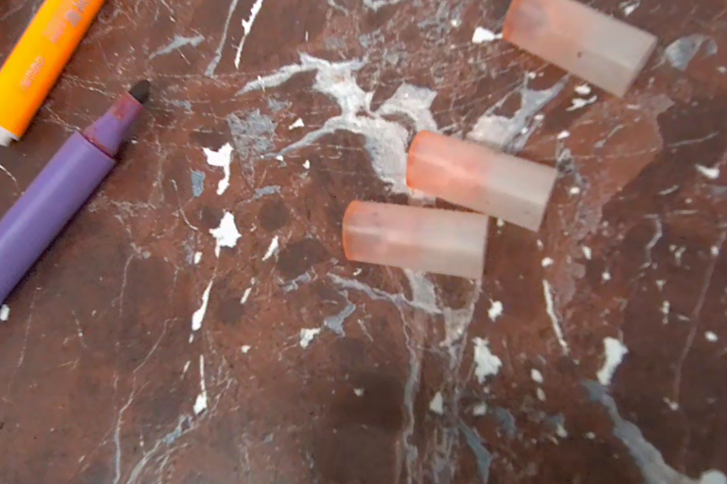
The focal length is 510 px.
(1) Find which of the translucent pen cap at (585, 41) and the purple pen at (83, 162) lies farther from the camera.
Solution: The purple pen
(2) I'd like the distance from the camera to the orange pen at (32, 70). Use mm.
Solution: 187 millimetres
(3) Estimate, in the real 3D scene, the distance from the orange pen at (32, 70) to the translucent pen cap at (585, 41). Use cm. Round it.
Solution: 18 centimetres
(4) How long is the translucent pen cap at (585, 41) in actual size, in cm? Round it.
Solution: 4 centimetres
